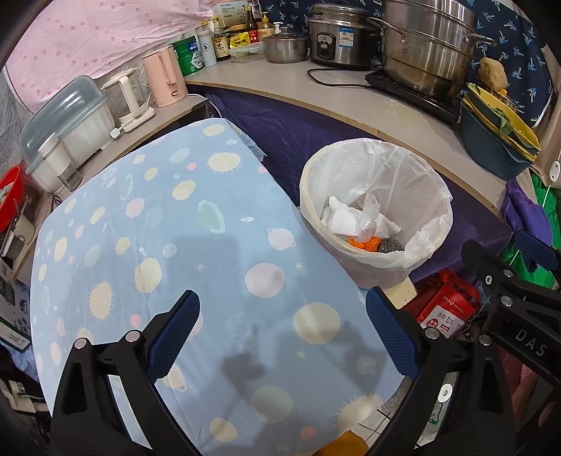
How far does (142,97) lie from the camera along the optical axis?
0.58 metres

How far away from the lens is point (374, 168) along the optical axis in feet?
1.27

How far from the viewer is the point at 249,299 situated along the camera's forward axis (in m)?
0.25

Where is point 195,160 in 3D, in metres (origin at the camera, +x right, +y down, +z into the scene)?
(-0.167, -0.131, 0.384)

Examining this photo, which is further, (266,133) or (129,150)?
(266,133)

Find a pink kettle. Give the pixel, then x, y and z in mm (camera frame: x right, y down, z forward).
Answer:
[163, 77], at (-433, -551, 562)

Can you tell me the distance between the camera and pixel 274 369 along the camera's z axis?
0.20 meters

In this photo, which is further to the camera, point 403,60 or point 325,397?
point 403,60

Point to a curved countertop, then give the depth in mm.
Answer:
(351, 102), 432 mm

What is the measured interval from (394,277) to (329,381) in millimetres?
162

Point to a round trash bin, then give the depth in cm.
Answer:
(377,210), 36.9 cm

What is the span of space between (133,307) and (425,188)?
0.51 m

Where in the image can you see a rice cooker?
(338,39)

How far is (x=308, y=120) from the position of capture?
22.05 inches

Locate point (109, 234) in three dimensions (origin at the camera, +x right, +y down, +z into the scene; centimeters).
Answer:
(-31.6, 1.3, 30.4)

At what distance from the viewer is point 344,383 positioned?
187 mm

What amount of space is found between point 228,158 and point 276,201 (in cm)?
14.2

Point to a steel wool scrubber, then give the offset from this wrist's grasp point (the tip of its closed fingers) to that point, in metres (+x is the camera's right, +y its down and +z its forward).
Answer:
(391, 245), offset (0.221, 0.001, 0.259)

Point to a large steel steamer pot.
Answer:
(428, 46)

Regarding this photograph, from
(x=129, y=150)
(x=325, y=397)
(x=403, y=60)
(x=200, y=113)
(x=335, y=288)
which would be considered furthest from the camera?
(x=200, y=113)

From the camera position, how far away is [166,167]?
0.38 meters

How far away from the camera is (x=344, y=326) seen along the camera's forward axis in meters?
0.23

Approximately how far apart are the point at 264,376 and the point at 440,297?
0.71 m
